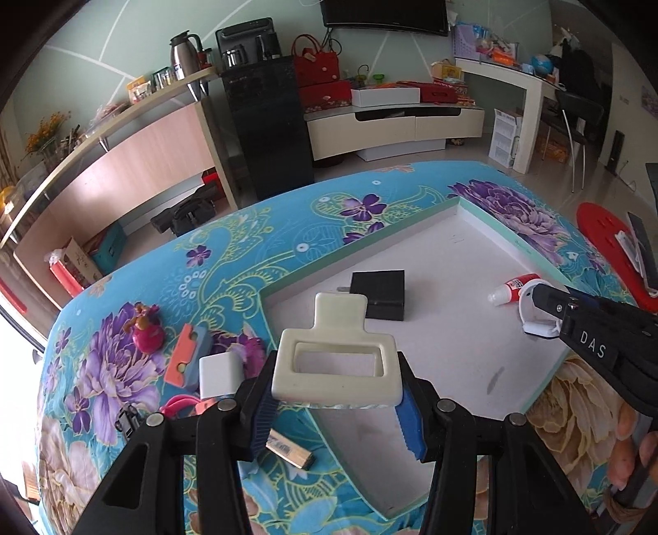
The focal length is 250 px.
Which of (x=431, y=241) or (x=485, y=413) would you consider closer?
(x=485, y=413)

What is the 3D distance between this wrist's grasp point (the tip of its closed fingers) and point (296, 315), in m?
0.130

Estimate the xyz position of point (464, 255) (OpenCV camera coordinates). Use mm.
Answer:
(157, -42, 274)

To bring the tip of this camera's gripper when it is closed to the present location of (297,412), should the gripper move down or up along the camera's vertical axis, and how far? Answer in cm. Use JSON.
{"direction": "down", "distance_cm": 6.9}

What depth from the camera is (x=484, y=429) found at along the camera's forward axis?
67 millimetres

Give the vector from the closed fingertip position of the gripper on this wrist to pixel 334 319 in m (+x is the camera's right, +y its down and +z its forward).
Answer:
(0.000, -0.022, -0.017)

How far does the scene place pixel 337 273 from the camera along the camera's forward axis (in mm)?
281

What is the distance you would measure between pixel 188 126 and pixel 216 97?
8.80 inches

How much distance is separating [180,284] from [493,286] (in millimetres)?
392

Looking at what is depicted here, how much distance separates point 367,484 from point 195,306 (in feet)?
0.877

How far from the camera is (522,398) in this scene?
16.4 centimetres

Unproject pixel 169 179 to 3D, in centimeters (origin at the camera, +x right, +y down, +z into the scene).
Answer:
(-90.6, -61.0, 107.9)

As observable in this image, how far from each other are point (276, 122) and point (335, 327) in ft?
3.928

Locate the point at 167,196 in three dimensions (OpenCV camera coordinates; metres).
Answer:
(-1.053, -0.597, 1.265)

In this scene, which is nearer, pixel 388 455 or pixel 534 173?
pixel 388 455

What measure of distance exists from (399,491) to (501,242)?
11.87 inches

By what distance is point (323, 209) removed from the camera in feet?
1.158

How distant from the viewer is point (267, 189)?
1205 mm

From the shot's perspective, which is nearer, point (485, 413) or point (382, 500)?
point (382, 500)

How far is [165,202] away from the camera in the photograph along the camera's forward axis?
1289mm

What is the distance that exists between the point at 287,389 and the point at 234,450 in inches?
1.25

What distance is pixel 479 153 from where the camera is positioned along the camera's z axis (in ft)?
4.732

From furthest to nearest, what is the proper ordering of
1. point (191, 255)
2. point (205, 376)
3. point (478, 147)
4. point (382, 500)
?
point (478, 147) > point (191, 255) > point (205, 376) > point (382, 500)

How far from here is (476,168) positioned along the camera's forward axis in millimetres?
410

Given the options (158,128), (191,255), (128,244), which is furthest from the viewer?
(128,244)

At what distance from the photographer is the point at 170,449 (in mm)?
55

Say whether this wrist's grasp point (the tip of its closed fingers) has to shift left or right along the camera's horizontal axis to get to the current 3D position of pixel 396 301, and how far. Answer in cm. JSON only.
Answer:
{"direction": "right", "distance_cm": 5.4}
